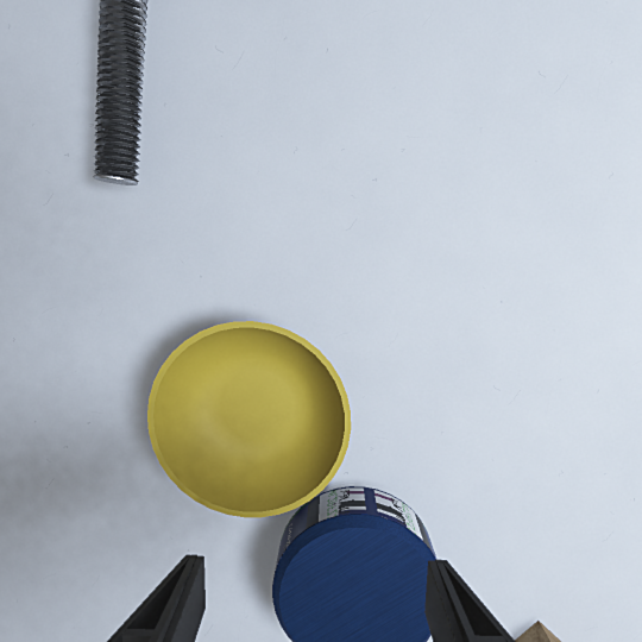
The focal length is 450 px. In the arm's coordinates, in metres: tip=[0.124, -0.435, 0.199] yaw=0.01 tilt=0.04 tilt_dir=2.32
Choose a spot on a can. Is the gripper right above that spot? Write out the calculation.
Can: at (353, 570)
Where the gripper would land: (324, 435)
Offset right in the image ≈ 0.016 m
Offset up in the image ≈ -0.058 m
Image right, in the arm's axes = (cos(yaw), sin(yaw)) = (cos(0.01), sin(0.01)) = (1.000, 0.010)
Image up, in the arm's axes = (-sin(yaw), cos(yaw)) = (-0.010, 1.000)
Move = offset right × image right + offset up × image up = 0.016 × (1.000, 0.010) + (-0.058) × (-0.010, 1.000) = (0.017, -0.058) m
Goal = tip + move = (0.124, -0.435) + (0.017, -0.058) = (0.141, -0.493) m
Distance to move = √(0.017² + (-0.058)²) = 0.060 m
Lined up (within 0.02 m)? 0.060 ≥ 0.02, so no
